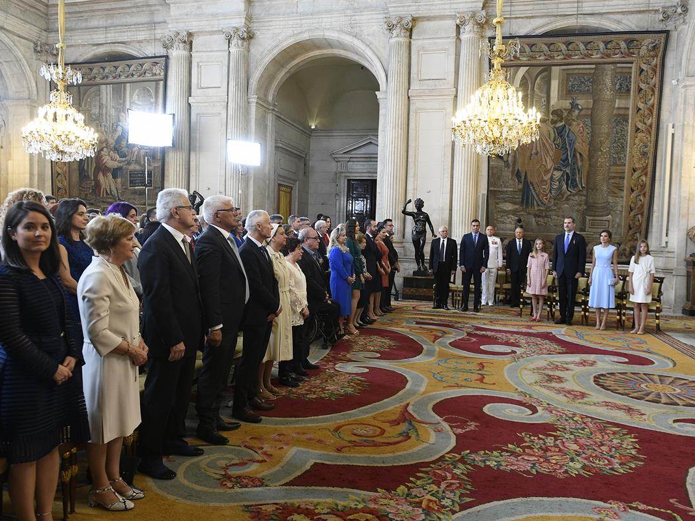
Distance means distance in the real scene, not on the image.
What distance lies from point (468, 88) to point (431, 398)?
879 centimetres

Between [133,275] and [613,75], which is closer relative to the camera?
[133,275]

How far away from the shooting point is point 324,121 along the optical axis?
62.2 feet

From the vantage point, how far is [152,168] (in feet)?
45.3

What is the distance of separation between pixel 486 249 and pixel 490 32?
16.3 ft

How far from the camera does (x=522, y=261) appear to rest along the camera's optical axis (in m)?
11.2

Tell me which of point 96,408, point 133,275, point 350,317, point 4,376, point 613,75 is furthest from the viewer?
point 613,75

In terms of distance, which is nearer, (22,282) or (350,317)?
(22,282)

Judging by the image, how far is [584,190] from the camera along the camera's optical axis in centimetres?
1182

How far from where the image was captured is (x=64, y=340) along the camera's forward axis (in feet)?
7.73

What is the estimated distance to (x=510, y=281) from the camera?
12.3 m

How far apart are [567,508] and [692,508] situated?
710 millimetres

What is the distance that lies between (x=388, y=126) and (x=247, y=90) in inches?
145

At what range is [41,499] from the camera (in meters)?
2.35

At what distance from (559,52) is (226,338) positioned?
35.3 feet

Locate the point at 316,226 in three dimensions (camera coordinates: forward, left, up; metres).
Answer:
(8.27, 0.47, 0.52)

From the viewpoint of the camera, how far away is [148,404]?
121 inches

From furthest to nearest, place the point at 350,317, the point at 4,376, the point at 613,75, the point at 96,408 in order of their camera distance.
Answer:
the point at 613,75
the point at 350,317
the point at 96,408
the point at 4,376

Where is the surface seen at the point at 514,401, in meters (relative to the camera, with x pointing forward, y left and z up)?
(4.85, -1.47, -1.24)

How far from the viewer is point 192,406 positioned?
4525 millimetres

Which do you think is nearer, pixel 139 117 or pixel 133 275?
pixel 133 275

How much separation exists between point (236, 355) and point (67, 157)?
968 centimetres

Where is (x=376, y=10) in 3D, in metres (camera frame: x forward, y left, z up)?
(12.50, -0.65, 5.69)
